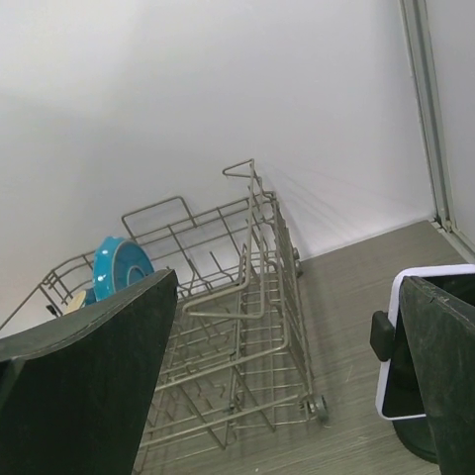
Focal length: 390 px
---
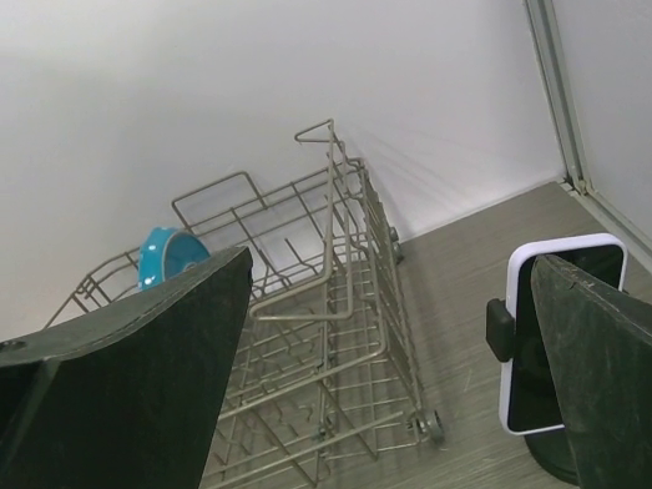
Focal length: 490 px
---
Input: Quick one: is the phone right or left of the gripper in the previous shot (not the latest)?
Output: right
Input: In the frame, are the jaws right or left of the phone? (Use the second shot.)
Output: left
